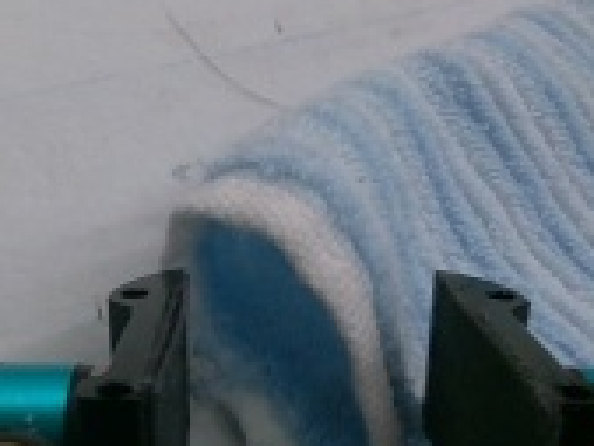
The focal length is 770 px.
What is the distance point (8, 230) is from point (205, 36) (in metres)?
0.06

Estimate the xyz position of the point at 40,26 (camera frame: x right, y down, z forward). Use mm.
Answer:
(-49, -38, 147)

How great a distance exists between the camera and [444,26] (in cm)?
19.0

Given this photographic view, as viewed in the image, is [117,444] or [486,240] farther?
[486,240]

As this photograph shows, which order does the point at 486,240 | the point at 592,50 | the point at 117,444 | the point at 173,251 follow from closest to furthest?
the point at 117,444 → the point at 173,251 → the point at 486,240 → the point at 592,50

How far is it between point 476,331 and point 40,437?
48mm

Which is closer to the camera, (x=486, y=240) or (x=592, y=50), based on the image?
(x=486, y=240)

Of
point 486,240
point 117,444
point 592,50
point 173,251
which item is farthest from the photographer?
point 592,50

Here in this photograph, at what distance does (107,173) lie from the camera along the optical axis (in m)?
0.13

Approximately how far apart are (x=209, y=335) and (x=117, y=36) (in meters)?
0.08

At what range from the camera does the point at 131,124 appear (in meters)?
0.14

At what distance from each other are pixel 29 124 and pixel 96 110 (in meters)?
0.01

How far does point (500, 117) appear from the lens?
0.16m

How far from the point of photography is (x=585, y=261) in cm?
14.5

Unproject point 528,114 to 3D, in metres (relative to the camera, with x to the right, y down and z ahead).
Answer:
(0.047, -0.022, 0.164)

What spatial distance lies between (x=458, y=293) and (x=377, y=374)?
0.55 inches

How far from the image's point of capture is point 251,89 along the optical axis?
15.5cm

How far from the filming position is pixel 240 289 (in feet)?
0.32

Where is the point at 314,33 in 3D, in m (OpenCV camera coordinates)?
(0.003, -0.041, 0.172)

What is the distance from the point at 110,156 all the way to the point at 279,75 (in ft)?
0.14

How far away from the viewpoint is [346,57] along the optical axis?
0.560ft

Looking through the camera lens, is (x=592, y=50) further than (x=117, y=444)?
Yes

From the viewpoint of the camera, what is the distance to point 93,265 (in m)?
0.12
